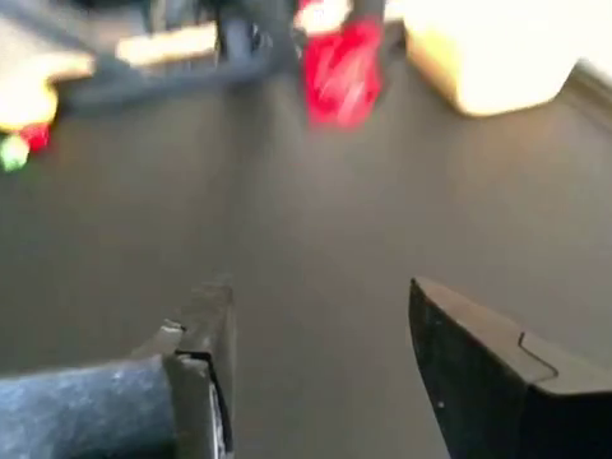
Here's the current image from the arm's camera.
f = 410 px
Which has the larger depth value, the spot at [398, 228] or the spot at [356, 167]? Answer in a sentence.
The spot at [356, 167] is further away.
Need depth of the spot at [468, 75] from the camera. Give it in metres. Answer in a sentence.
I'd say 0.417 m.
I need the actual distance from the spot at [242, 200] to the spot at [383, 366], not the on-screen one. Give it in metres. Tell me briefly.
About 0.199 m.
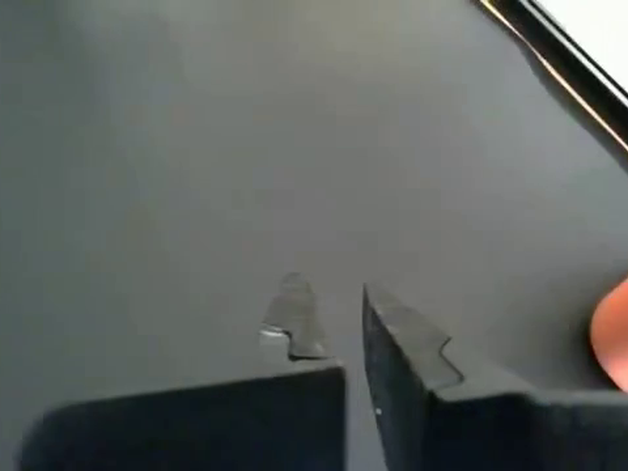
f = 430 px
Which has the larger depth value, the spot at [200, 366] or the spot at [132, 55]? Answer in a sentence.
The spot at [132, 55] is further away.
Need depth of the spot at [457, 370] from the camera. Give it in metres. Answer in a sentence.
I'd say 0.072 m.
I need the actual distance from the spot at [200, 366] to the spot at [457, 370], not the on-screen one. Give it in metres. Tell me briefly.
About 0.170 m.
